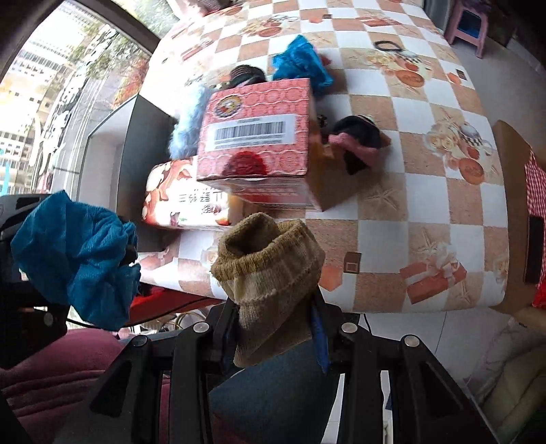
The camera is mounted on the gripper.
Prompt: How far is the pink box at pixel (256, 137) from me, looking through this camera? Roughly is fine. Don't use digits.
Response: one hundred twenty-one millimetres

Prompt: Say which is nearer to the lens: point (422, 322) or point (236, 62).
Response: point (236, 62)

Prompt: Estimate depth: point (219, 148). Roughly is fine. Don't use digits.
Response: one hundred twenty-nine millimetres

Prompt: At what distance from the camera does the tan knit sock at pixel (270, 273) appear? Roughly is fine. Don't use digits.
Response: eighty-six millimetres

Prompt: Of the two, point (369, 264) and point (302, 282), which one is farther back?
Response: point (369, 264)

Prompt: Depth of point (202, 159) from the viewer? Roughly is fine. Don't use digits.
Response: one hundred thirty-three millimetres

